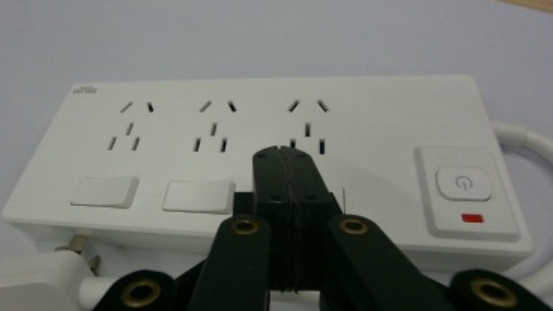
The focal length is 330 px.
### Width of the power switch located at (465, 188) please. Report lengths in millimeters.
about 18 mm

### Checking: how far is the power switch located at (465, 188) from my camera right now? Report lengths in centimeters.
about 12.0 cm

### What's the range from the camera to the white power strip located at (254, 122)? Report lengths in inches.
about 6.1 in

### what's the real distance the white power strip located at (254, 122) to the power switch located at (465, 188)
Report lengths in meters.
about 0.089 m

